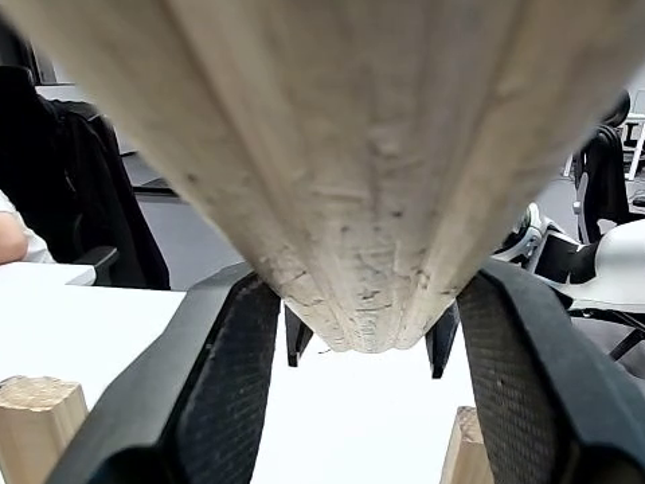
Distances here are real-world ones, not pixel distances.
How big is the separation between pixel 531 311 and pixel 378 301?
29 millimetres

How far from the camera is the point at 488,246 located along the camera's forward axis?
61mm

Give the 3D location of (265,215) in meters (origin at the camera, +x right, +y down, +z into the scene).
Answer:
(-0.008, -0.004, 0.056)

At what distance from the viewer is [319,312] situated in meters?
0.095

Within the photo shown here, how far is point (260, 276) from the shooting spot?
7.7cm

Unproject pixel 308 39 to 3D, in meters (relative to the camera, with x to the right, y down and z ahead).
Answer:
(-0.001, -0.017, 0.034)

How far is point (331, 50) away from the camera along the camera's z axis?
3.4 centimetres

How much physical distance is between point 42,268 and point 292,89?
3.113ft

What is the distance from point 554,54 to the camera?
0.112 ft

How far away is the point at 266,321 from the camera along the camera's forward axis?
0.085 meters

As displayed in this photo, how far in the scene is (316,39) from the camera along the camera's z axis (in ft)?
0.111

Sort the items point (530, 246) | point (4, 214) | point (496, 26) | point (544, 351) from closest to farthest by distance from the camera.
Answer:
point (496, 26) < point (544, 351) < point (530, 246) < point (4, 214)

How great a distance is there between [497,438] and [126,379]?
0.061 m

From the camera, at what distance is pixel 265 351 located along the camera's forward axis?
84 mm

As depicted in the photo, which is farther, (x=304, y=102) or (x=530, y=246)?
(x=530, y=246)

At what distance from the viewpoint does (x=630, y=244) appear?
317 millimetres

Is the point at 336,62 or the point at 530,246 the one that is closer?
the point at 336,62

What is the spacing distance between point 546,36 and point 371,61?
0.049ft

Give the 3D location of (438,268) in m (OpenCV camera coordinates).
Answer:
(0.020, 0.004, 0.067)

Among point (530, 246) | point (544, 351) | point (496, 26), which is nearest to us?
point (496, 26)

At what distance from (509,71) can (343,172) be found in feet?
0.065

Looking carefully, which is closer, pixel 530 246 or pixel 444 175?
pixel 444 175

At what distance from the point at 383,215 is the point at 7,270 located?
3.179ft
